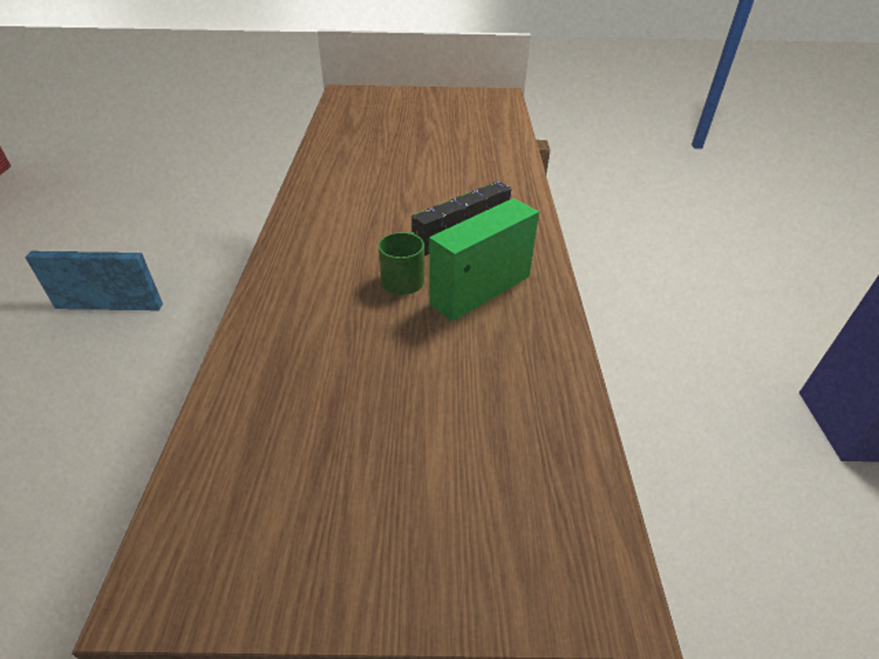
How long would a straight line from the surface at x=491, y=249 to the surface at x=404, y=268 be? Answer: Around 16.1 cm
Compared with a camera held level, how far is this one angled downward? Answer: Around 42 deg
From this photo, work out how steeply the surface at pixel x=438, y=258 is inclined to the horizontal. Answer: Around 90 deg
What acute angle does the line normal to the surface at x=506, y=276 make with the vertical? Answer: Around 90 deg
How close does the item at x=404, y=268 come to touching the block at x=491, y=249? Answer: Around 4.3 cm
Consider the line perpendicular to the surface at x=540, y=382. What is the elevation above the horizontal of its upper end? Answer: Around 90 deg
